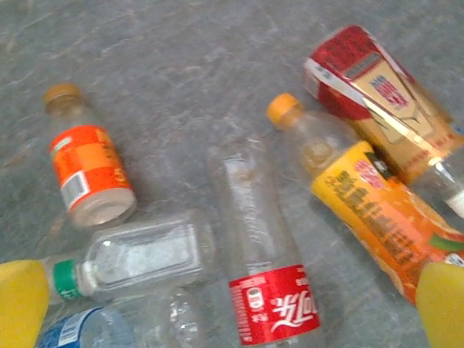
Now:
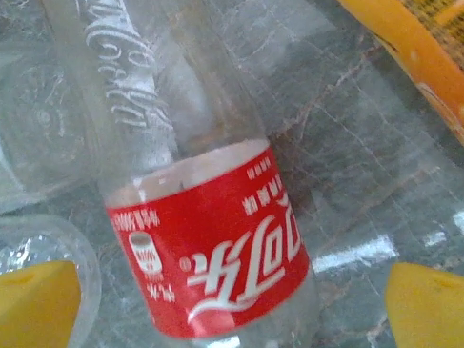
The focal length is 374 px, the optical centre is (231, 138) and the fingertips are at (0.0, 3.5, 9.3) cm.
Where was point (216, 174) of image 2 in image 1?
[286, 266]
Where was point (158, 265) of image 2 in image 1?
[261, 302]
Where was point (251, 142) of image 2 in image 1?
[298, 258]
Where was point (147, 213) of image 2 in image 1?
[260, 278]
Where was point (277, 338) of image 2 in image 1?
out of view
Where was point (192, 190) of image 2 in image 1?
[278, 270]
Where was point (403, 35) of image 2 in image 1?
[355, 223]
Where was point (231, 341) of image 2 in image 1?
[292, 342]
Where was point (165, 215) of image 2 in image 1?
[267, 279]
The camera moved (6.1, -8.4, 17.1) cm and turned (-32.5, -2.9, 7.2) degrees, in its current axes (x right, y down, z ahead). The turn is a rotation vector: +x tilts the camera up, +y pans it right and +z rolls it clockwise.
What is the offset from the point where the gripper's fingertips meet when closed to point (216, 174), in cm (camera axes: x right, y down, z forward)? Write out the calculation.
In image 1: (286, 266)
Lens distortion: small
With the camera's turn undone = (286, 266) rotated by (32.5, 2.9, -7.2) degrees = (306, 39)
Shift in y = 39 − 174 = -135 px
Pixels from centre = 39 − 138 = -99 px
Depth = (focal length × move down − pixels from centre × move ahead) / shift = (374 × (-8.4) − (-99) × 17.1) / (-135) = (-3141.6 − (-1692.9)) / (-135) = -1448.7 / (-135) = 10.7 cm
Right of the camera = (x − centre x) × depth / focal length = (216 − 231) × 10.7 / 374 = -0.4 cm
Down from the camera = (y − centre y) × depth / focal length = (174 − 138) × 10.7 / 374 = 1.0 cm
Offset = (right, down, depth) − fingertips = (-0.4, 1.0, 10.7) − (0.0, 3.5, 9.3) = (-0.4, -2.5, 1.4) cm
If I closed now, would that point be between the fingertips? no
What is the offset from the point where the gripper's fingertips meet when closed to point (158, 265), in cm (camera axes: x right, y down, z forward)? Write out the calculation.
In image 1: (261, 302)
Lens distortion: small
With the camera's turn undone = (261, 302) rotated by (32.5, 2.9, -7.2) degrees = (284, 75)
Shift in y = 75 − 265 = -190 px
Pixels from centre = 75 − 138 = -63 px
Depth = (focal length × move down − pixels from centre × move ahead) / shift = (374 × (-8.4) − (-63) × 17.1) / (-190) = (-3141.6 − (-1077.3)) / (-190) = -2064.3 / (-190) = 10.9 cm
Right of the camera = (x − centre x) × depth / focal length = (158 − 231) × 10.9 / 374 = -2.1 cm
Down from the camera = (y − centre y) × depth / focal length = (265 − 138) × 10.9 / 374 = 3.7 cm
Offset = (right, down, depth) − fingertips = (-2.1, 3.7, 10.9) − (0.0, 3.5, 9.3) = (-2.1, 0.2, 1.6) cm
If I closed now, would that point be between the fingertips? maybe
